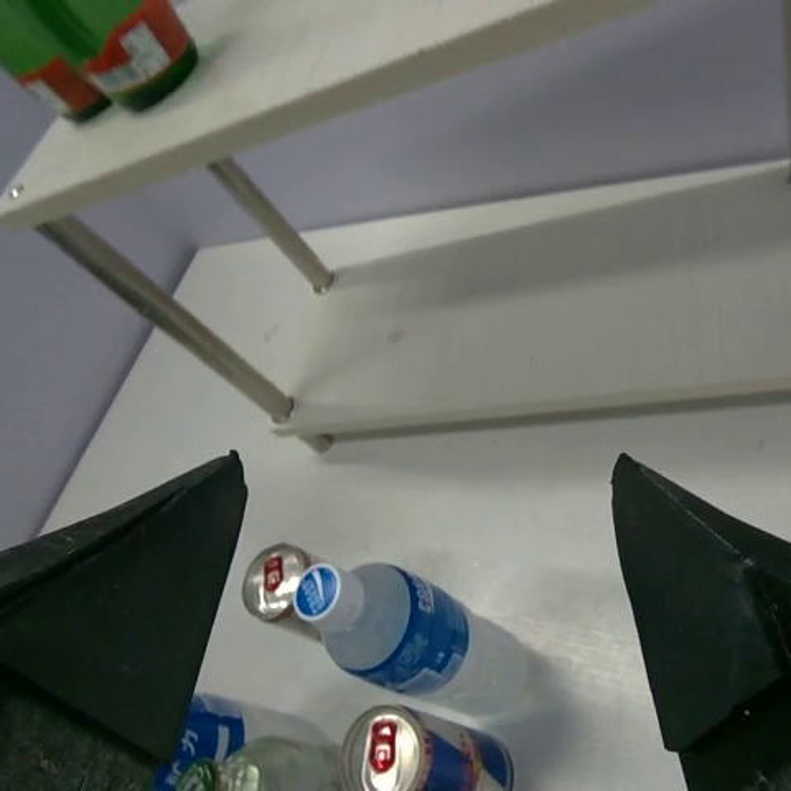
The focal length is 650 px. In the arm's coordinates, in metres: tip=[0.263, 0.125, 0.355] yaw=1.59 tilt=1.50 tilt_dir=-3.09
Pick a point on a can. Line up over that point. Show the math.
Can: at (399, 748)
Where the gripper would land: (695, 711)
Gap right in the image ≈ -0.133 m
Gap up in the image ≈ -0.028 m
Image right, in the arm's axes = (cos(yaw), sin(yaw)) = (cos(1.59), sin(1.59)) = (-0.019, 1.000)
Image up, in the arm's axes = (-sin(yaw), cos(yaw)) = (-1.000, -0.019)
Move = gap right * image right + gap up * image up = -0.133 * (-0.019, 1.000) + (-0.028) * (-1.000, -0.019) = (0.031, -0.132) m
Target = tip + move = (0.263, 0.125) + (0.031, -0.132) = (0.294, -0.007) m
Distance to move = sqrt(0.031^2 + (-0.132)^2) = 0.136 m
Lined up before the move (within 0.02 m)? 0.136 >= 0.02, so no
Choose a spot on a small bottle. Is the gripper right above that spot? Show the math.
Small bottle: at (393, 627)
Where the gripper would land: (695, 711)
Gap right in the image ≈ -0.118 m
Gap up in the image ≈ 0.024 m
Image right, in the arm's axes = (cos(yaw), sin(yaw)) = (cos(1.59), sin(1.59)) = (-0.019, 1.000)
Image up, in the arm's axes = (-sin(yaw), cos(yaw)) = (-1.000, -0.019)
Move = gap right * image right + gap up * image up = -0.118 * (-0.019, 1.000) + 0.024 * (-1.000, -0.019) = (-0.022, -0.118) m
Target = tip + move = (0.263, 0.125) + (-0.022, -0.118) = (0.241, 0.007) m
Distance to move = sqrt((-0.022)^2 + (-0.118)^2) = 0.120 m
Lined up (within 0.02 m)? 0.120 >= 0.02, so no
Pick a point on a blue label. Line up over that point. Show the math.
Blue label: at (425, 659)
Where the gripper would land: (695, 711)
Gap right in the image ≈ -0.117 m
Gap up in the image ≈ 0.014 m
Image right, in the arm's axes = (cos(yaw), sin(yaw)) = (cos(1.59), sin(1.59)) = (-0.019, 1.000)
Image up, in the arm's axes = (-sin(yaw), cos(yaw)) = (-1.000, -0.019)
Move = gap right * image right + gap up * image up = -0.117 * (-0.019, 1.000) + 0.014 * (-1.000, -0.019) = (-0.012, -0.117) m
Target = tip + move = (0.263, 0.125) + (-0.012, -0.117) = (0.251, 0.008) m
Distance to move = sqrt((-0.012)^2 + (-0.117)^2) = 0.118 m
Lined up before the move (within 0.02 m)? 0.118 >= 0.02, so no
